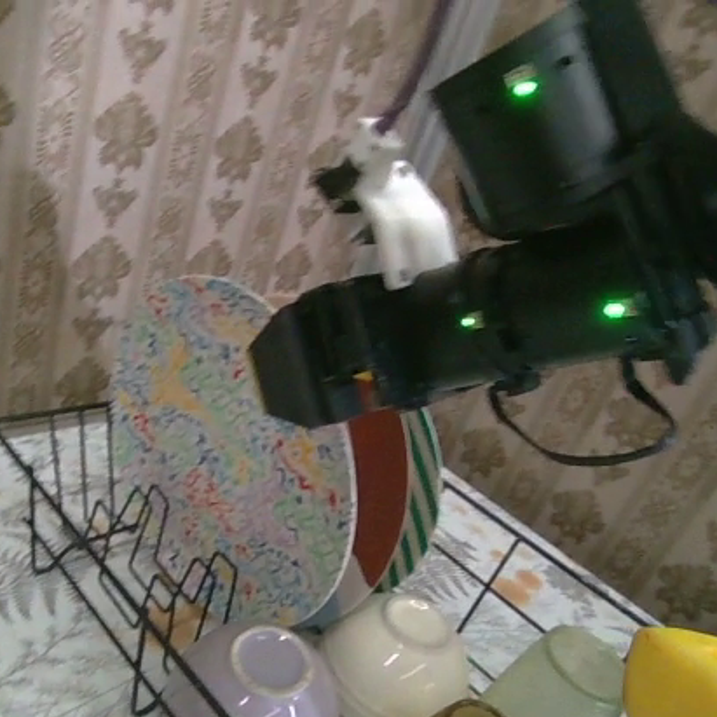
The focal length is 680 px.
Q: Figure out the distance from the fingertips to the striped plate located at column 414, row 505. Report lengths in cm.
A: 40.1 cm
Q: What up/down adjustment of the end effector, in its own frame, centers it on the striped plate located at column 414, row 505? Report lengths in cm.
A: down by 19.2 cm
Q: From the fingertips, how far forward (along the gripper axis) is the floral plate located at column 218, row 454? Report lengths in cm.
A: 37.5 cm
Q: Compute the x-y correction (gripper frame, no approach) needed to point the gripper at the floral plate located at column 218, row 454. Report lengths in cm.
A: left by 3.8 cm; down by 17.2 cm
